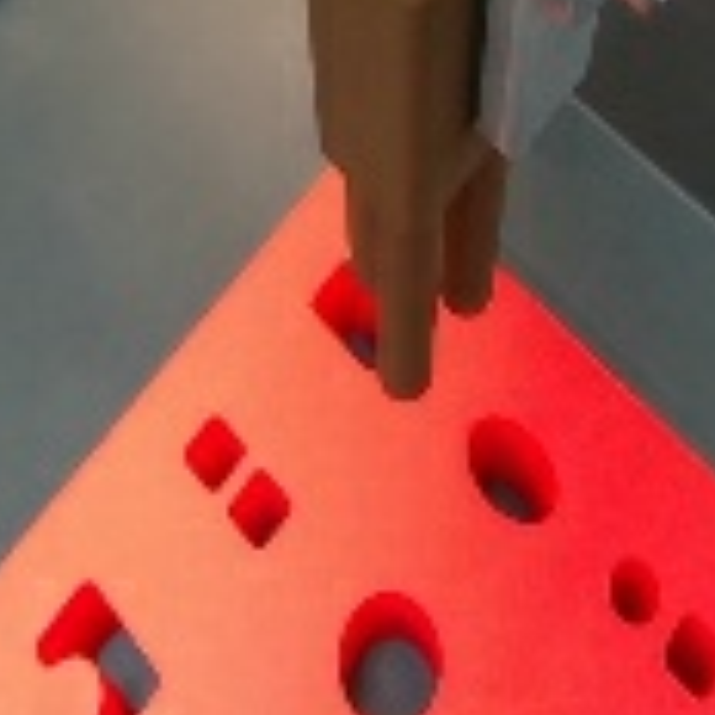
- Pick the nearer of the surface at (446, 261) and the surface at (674, 514).
= surface at (446, 261)
- Tell me how far it is between the surface at (440, 446) and the surface at (576, 681). Answer in cm. No need to be exact.
= 8
- is the surface at (440, 446) nearer to camera compared to the surface at (46, 169)
Yes or no?
= yes
- How far from the camera would you say the surface at (576, 681) is in cm? No need to be exact.
= 34
- In three-dimensional space, how far apart are the surface at (539, 483) and the surface at (446, 261) in cm? No need to be exact.
= 20
- Say whether the surface at (539, 138) is located less than 22 cm from the camera that shot this. Yes or no?
= no
